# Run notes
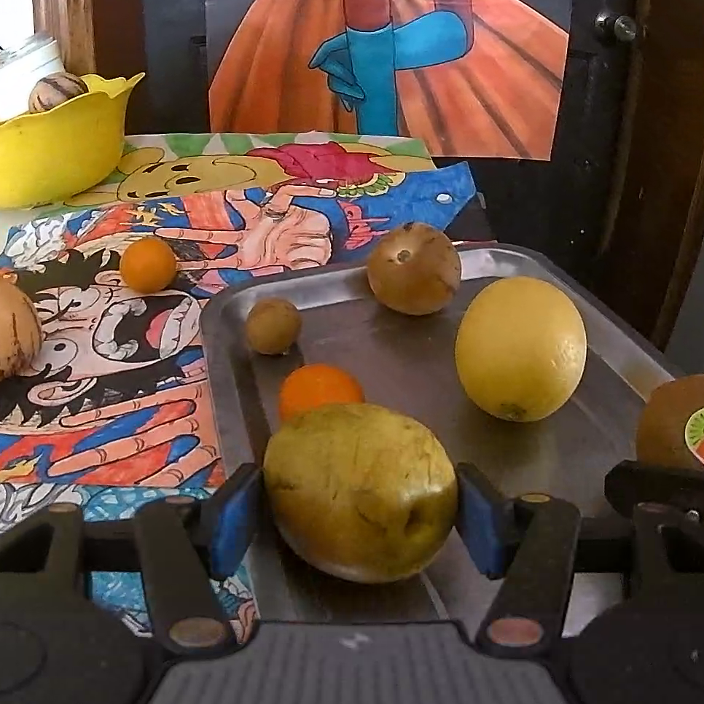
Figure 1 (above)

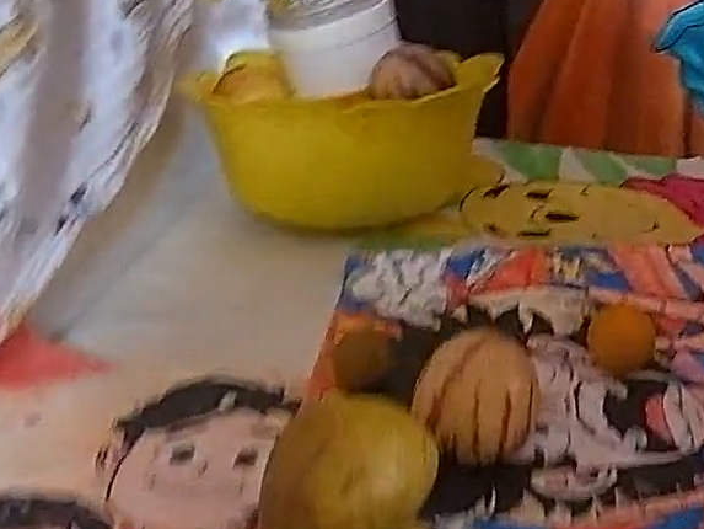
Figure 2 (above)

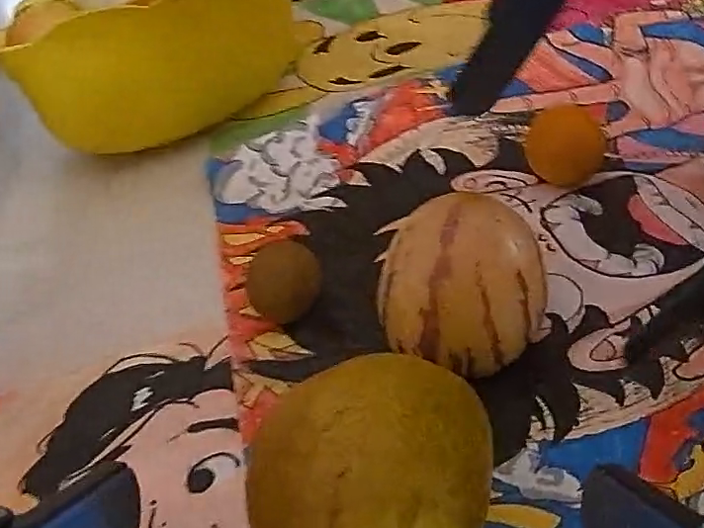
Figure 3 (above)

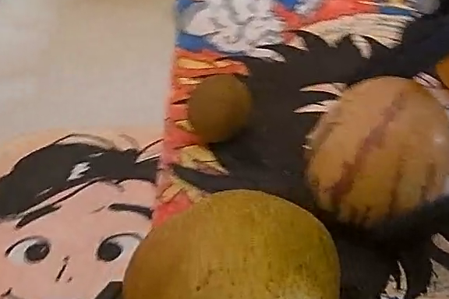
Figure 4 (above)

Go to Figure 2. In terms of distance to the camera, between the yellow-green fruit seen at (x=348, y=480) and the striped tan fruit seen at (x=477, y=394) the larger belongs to the striped tan fruit.
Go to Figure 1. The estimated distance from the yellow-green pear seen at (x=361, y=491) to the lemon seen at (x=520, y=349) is 9.9 centimeters.
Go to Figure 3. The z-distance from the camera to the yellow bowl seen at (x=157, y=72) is 36.6 centimeters.
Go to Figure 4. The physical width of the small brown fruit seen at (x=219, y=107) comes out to 2.7 centimeters.
